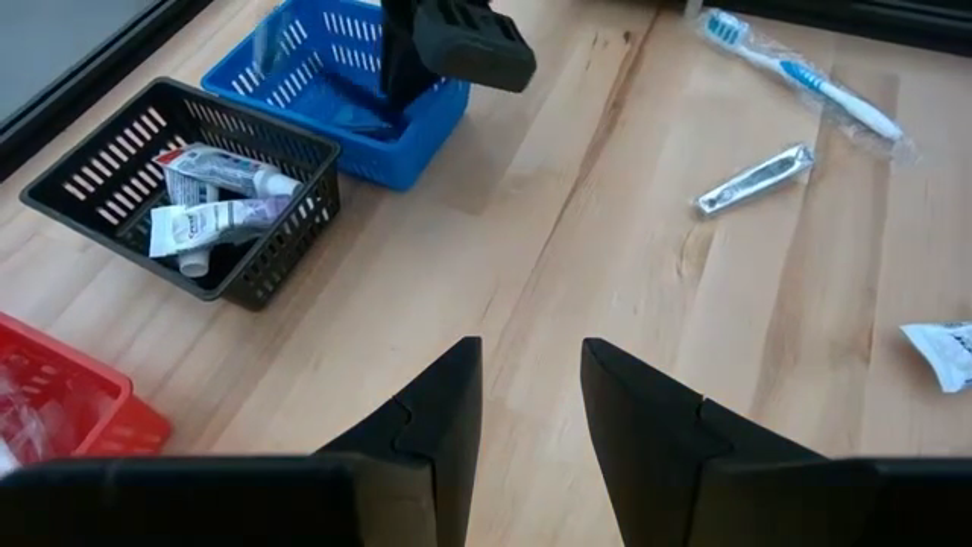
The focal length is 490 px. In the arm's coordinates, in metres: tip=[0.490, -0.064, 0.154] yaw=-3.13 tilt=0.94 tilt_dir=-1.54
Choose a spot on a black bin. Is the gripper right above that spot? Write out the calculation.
Black bin: pixel (145, 129)
Where the gripper would land: (519, 493)
Error right in the picture: about -0.241 m
Error up in the picture: about 0.214 m
Picture right, in the arm's axes = (cos(yaw), sin(yaw)) = (cos(-3.13), sin(-3.13)) = (-1.000, -0.012)
Picture up, in the arm's axes = (-sin(yaw), cos(yaw)) = (0.012, -1.000)
Move = error right * picture right + error up * picture up = -0.241 * (-1.000, -0.012) + 0.214 * (0.012, -1.000) = (0.244, -0.211) m
New position = tip + move = (0.490, -0.064) + (0.244, -0.211) = (0.734, -0.275) m
Length of the move = sqrt(0.244^2 + (-0.211)^2) = 0.323 m
Lined up (within 0.02 m)? 0.323 >= 0.02, so no
